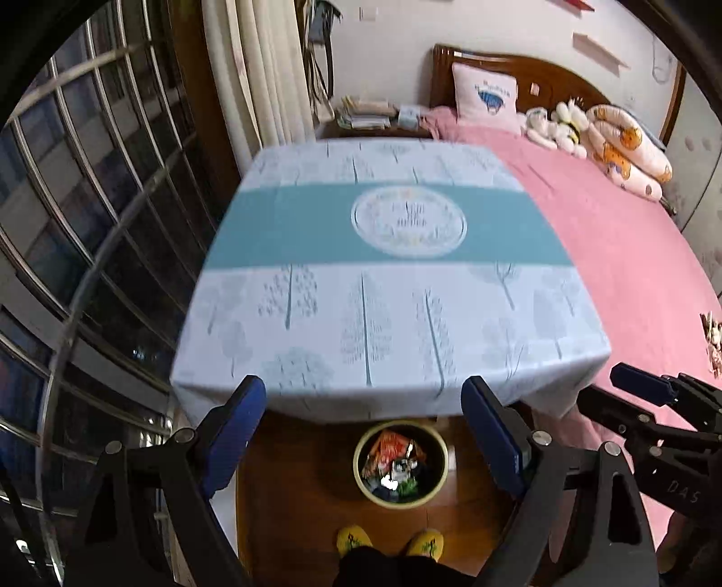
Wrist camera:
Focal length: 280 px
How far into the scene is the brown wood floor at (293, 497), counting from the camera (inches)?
It's roughly 29.0 inches from the lens.

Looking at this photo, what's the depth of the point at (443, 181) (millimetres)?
It's 533 millimetres away.

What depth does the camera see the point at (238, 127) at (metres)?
0.652 metres, roughly.

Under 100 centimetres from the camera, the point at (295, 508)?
Yes.

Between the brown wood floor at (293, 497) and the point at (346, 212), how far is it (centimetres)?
They're about 85.9 centimetres apart.

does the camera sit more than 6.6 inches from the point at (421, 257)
Yes.

